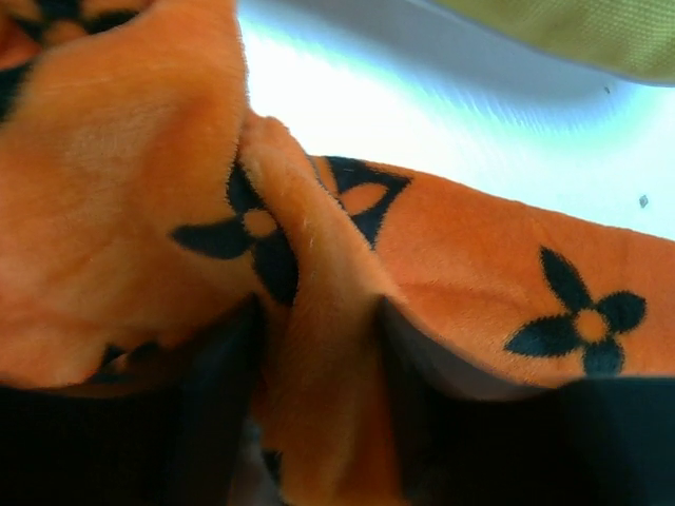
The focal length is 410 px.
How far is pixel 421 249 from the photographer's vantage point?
0.463 feet

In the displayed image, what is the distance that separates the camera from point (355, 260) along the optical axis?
120mm

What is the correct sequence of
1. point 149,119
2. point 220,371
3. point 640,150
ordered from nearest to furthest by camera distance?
point 220,371 → point 149,119 → point 640,150

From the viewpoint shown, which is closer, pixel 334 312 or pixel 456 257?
pixel 334 312

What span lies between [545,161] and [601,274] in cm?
5.7

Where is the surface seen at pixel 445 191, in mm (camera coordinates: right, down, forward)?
(41, -26, 156)

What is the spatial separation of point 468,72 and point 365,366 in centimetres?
12.7

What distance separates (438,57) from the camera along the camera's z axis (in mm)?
166

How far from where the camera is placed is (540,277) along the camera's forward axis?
0.147 m

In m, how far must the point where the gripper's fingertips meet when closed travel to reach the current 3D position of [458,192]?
0.067

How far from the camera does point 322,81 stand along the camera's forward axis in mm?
161

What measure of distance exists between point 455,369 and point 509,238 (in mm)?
84

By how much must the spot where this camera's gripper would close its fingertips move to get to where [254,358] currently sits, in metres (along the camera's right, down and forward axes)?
(-0.019, 0.014, -0.025)

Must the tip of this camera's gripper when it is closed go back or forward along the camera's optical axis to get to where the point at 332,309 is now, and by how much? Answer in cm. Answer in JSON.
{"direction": "back", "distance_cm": 3.2}

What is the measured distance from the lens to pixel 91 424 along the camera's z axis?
4.7cm

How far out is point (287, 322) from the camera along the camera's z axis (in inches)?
4.79

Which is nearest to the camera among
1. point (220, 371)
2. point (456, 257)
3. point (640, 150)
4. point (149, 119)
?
point (220, 371)

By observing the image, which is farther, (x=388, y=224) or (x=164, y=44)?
(x=388, y=224)

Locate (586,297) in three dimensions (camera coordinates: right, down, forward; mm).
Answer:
(90, 14, 148)

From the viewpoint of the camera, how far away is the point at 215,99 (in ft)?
0.377

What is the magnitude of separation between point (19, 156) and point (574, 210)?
0.681 ft

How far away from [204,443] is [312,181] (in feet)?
0.246

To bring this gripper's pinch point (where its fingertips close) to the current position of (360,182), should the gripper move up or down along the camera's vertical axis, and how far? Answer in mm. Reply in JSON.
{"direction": "up", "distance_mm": 45}

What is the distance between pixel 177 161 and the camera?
0.115 metres

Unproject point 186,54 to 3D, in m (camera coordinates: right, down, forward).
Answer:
(-0.041, -0.056, 0.111)

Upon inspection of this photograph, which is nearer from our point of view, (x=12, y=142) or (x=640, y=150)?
(x=12, y=142)
